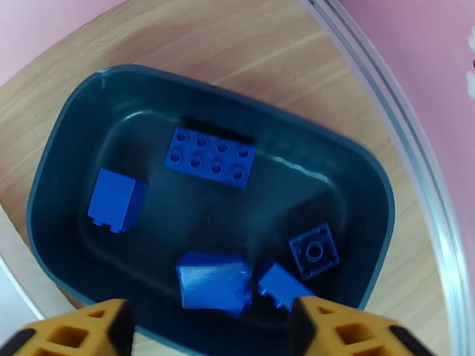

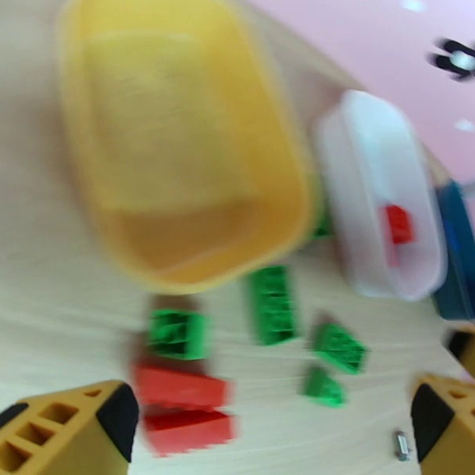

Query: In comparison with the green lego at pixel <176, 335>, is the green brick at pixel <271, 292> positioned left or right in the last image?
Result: right
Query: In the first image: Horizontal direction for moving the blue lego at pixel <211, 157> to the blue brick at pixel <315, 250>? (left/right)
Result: right
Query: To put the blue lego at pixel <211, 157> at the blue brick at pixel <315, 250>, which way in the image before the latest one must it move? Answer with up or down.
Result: down
